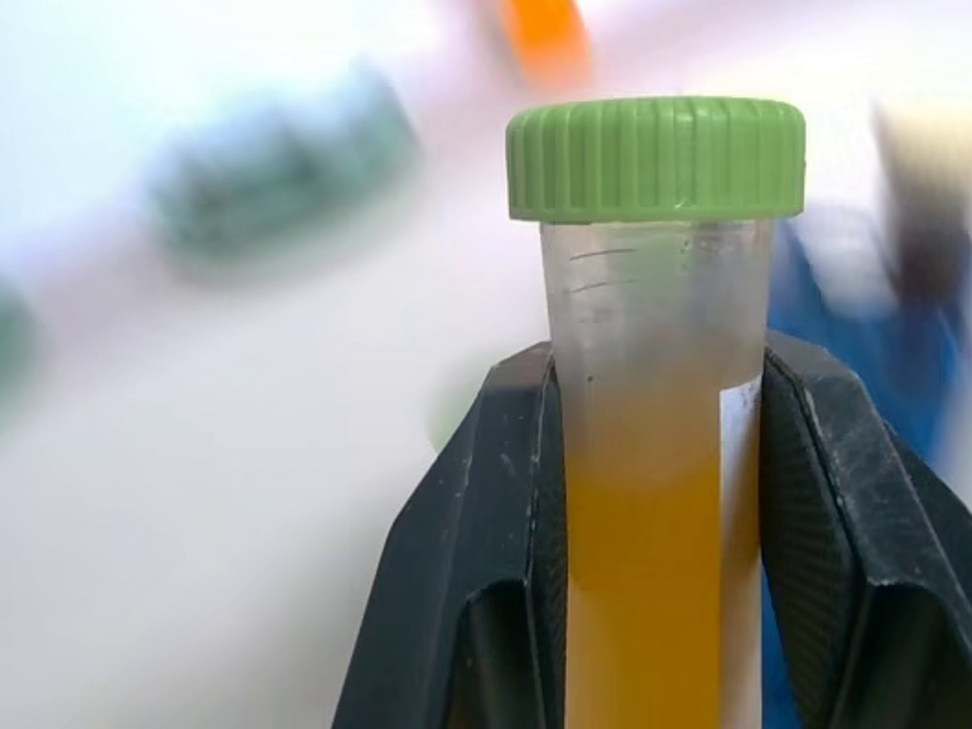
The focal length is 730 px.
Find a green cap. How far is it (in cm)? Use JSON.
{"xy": [640, 159], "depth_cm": 7.1}
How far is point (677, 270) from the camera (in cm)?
7.6
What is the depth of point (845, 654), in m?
0.061
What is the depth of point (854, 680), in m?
0.062
